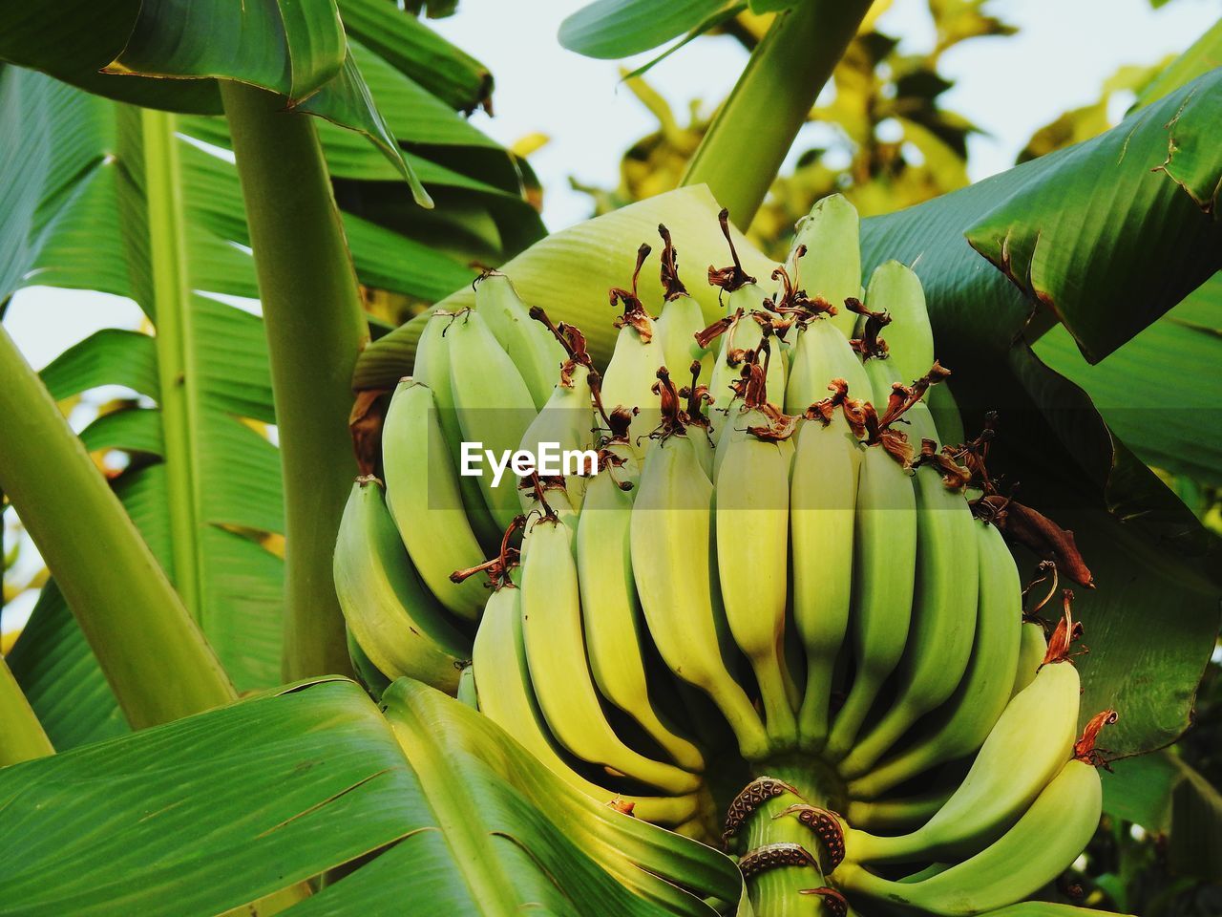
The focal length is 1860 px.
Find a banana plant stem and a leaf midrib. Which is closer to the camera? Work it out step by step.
Banana plant stem: at (305, 354), depth ~ 95.7 cm
Leaf midrib: at (174, 351), depth ~ 123.9 cm
Compare the depths: 95.7 < 123.9
Closer: banana plant stem
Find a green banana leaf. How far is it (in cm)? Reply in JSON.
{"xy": [593, 273], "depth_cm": 95.0}
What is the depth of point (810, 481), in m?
0.774
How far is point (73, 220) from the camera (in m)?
1.211
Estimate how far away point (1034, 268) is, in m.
0.808
